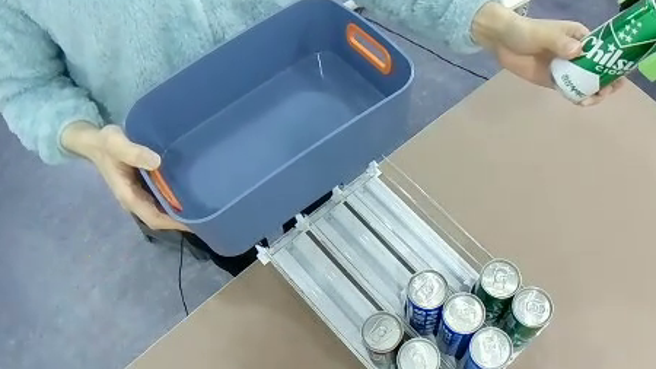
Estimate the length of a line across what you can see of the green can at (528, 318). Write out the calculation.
Actual size ≈ 5.0 cm
Edges: (512, 302), (541, 331)
Apparent size = sqrt((541 - 512)^2 + (331 - 302)^2) = 41 px
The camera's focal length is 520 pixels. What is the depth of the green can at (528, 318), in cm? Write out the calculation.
Depth = focal length * actual size / apparent size = 520 * 5.0 / 41 = 63.4 cm
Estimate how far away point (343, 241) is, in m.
0.807
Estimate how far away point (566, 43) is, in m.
0.470
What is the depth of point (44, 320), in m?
1.614
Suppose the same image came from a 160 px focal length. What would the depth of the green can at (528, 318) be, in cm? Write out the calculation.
Depth = focal length * actual size / apparent size = 160 * 5.0 / 41 = 19.5 cm
